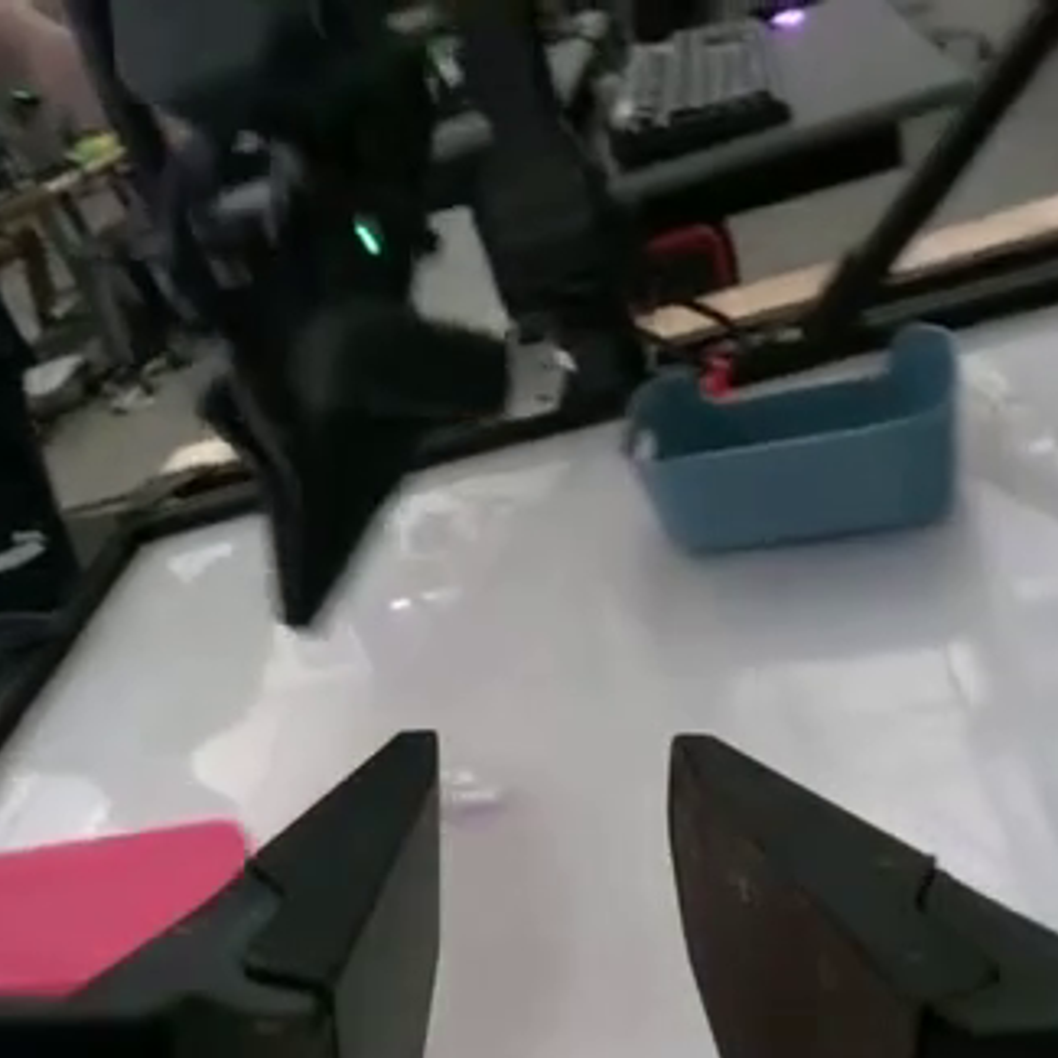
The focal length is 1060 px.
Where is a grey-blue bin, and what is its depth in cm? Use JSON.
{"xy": [782, 467], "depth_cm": 47.3}
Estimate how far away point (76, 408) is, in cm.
437.1
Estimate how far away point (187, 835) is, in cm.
37.0
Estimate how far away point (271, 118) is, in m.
0.315
